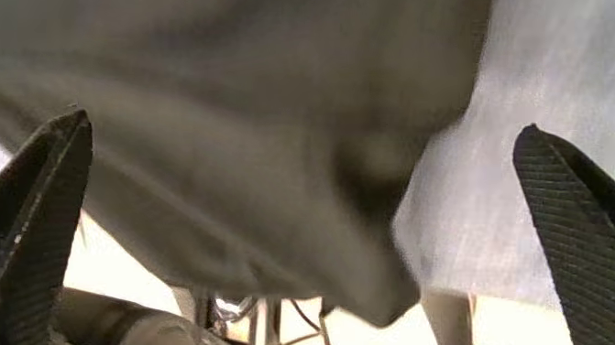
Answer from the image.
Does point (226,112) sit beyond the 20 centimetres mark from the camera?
No.
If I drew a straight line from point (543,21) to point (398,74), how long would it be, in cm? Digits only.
3.0
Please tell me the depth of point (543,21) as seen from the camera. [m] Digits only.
0.119
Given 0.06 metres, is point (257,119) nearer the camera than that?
No.
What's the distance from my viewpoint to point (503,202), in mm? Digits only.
155
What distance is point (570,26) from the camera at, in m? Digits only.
0.118
